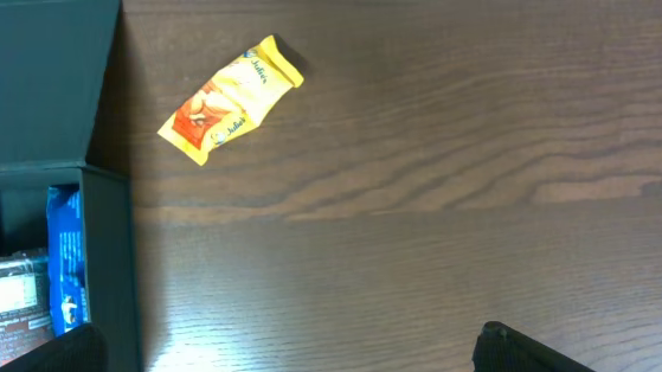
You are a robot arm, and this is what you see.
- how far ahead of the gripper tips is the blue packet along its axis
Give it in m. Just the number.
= 0.160
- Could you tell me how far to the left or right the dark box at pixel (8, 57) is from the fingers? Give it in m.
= left 0.229
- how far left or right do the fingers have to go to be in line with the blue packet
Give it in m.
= left 0.166
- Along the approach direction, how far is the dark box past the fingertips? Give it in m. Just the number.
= 0.264
